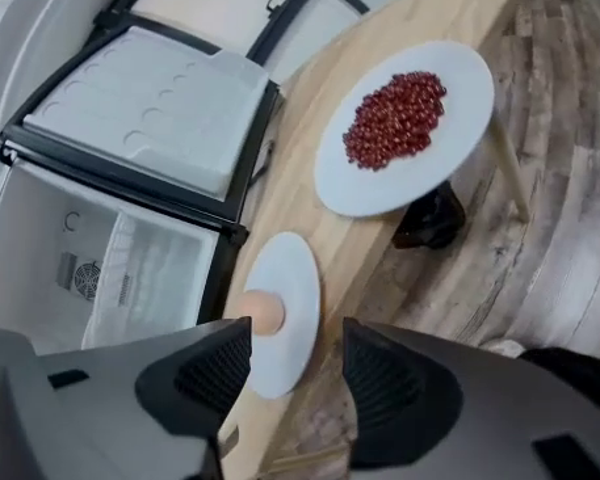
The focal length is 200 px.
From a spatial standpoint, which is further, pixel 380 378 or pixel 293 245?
pixel 293 245

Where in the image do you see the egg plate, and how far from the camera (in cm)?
(288, 291), 17.3 cm

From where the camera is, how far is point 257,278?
22.4cm

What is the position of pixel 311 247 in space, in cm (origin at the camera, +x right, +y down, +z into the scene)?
(1.0, 0.6, 17.1)

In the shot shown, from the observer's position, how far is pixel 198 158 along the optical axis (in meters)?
0.30

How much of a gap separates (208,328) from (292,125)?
0.36 meters

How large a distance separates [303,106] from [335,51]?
13.3cm

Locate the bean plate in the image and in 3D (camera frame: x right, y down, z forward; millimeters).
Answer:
(403, 126), at (65, -70, 104)

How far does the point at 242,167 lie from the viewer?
1.085 ft

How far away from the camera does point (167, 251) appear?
455 millimetres

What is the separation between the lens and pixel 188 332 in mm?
73

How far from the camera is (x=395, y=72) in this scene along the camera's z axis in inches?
4.73

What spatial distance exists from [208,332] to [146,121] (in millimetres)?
369

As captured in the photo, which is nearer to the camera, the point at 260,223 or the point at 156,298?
the point at 260,223

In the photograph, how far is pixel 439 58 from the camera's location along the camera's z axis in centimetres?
8.8

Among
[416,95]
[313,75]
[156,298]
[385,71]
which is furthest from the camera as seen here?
[156,298]

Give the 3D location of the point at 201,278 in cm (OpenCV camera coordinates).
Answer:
(-17.2, 7.0, 32.7)

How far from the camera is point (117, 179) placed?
0.21 metres

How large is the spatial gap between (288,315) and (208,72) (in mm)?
507
